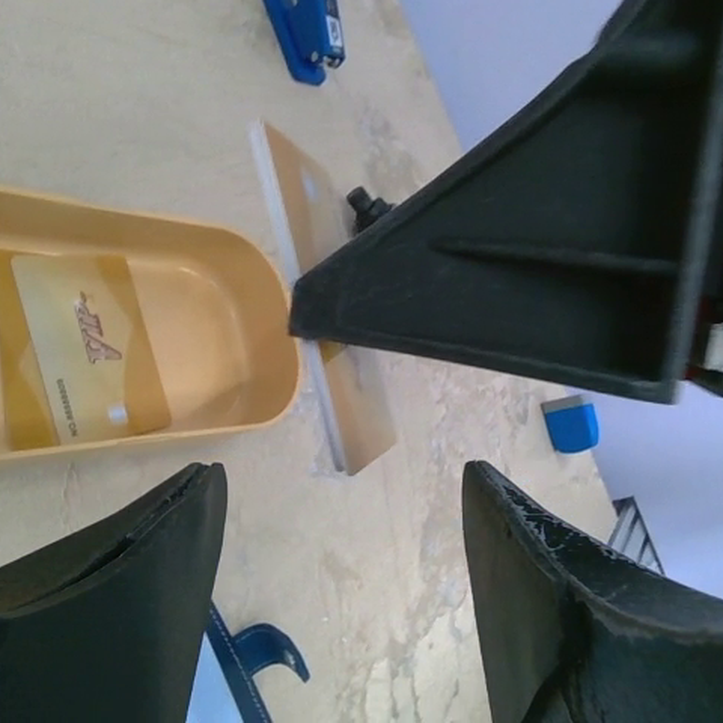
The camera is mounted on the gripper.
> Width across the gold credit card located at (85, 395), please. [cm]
6.3 centimeters
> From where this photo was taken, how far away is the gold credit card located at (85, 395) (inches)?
10.9 inches
